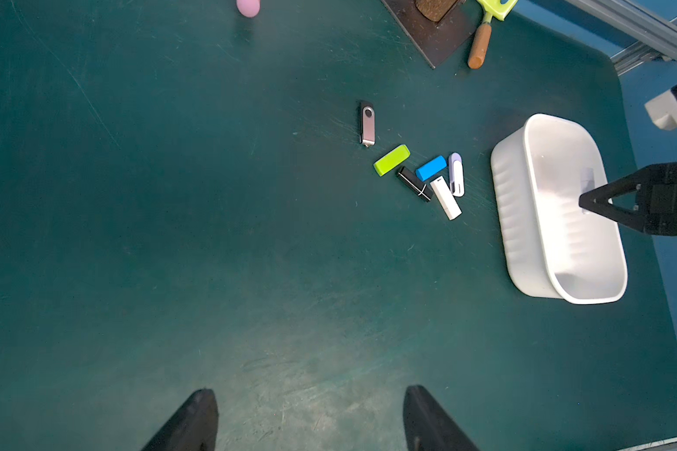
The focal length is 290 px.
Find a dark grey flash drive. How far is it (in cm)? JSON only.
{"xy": [368, 115], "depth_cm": 37.0}
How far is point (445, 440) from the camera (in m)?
0.067
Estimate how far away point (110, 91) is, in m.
0.279
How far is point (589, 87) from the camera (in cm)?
56.3
